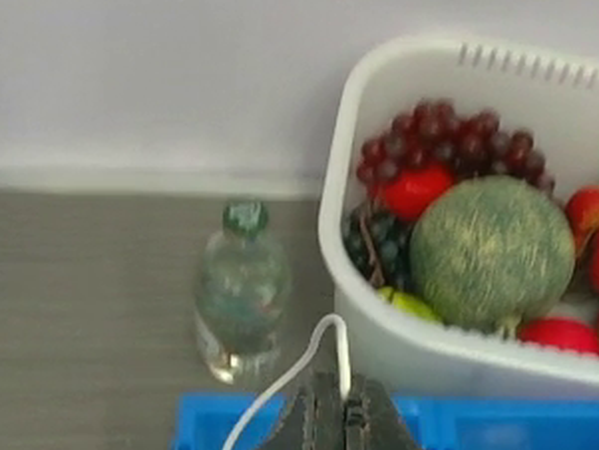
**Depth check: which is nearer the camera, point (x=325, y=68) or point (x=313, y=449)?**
point (x=313, y=449)

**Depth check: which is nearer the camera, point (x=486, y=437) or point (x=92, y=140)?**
point (x=486, y=437)

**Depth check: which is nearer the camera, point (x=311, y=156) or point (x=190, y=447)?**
point (x=190, y=447)

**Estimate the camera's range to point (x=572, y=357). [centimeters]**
44.1

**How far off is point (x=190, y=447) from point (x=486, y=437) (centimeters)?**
18.3

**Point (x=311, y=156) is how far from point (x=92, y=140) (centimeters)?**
18.8

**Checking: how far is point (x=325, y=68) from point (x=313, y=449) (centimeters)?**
56.0

